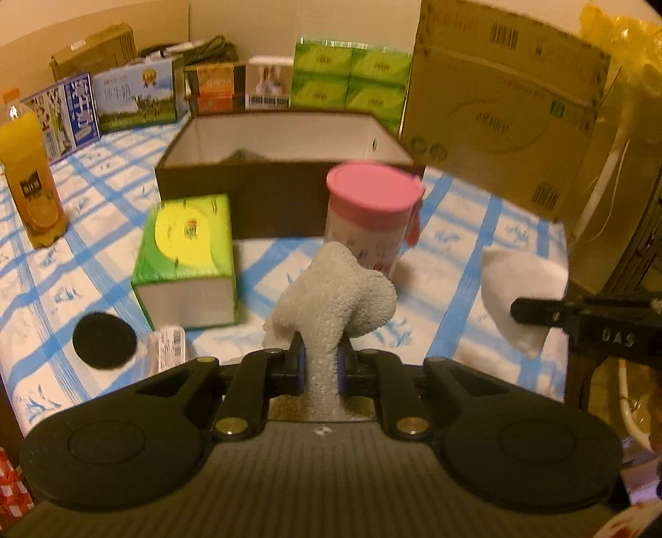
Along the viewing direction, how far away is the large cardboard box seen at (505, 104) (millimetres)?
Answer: ~463 mm
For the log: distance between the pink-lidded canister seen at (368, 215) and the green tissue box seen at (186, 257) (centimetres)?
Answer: ~16.9 cm
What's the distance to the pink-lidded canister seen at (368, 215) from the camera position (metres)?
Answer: ~0.266 m
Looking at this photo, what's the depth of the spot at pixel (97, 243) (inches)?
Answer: ~15.0 in
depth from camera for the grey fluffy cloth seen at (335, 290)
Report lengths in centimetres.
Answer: ~14.7 cm
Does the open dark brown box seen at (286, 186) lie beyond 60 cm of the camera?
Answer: no
